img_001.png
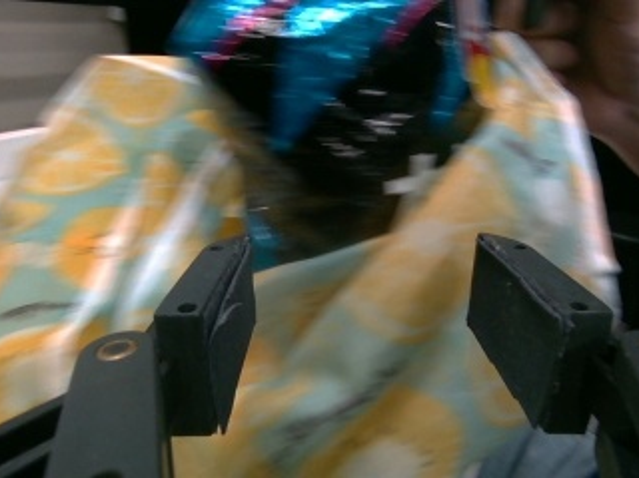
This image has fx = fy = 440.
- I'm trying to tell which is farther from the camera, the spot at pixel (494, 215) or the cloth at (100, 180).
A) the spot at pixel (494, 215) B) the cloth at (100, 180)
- B
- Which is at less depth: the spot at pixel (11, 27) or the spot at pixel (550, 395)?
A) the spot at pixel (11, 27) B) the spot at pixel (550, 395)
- B
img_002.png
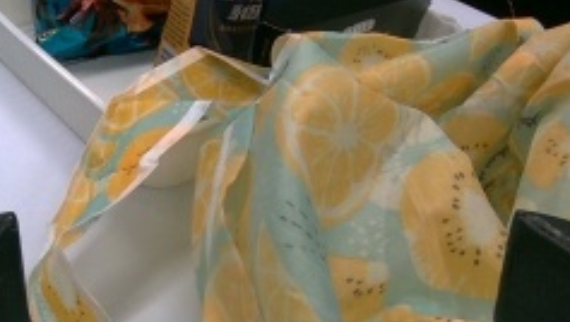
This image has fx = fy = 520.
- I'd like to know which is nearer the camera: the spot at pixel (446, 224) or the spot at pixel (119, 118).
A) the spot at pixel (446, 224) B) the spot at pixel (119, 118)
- A
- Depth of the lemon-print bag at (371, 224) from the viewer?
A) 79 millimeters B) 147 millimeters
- B
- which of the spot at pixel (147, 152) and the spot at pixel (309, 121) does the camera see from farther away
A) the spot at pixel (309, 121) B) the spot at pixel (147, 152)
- B
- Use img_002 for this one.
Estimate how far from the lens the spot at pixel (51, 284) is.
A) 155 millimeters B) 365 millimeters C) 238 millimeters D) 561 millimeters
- A
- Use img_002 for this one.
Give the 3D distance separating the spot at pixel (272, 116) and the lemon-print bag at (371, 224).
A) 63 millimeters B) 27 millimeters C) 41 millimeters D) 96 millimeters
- C
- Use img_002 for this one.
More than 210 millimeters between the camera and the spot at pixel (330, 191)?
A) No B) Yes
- A
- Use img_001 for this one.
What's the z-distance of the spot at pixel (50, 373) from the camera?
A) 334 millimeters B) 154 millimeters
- B
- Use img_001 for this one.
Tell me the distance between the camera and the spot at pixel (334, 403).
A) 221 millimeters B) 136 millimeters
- B
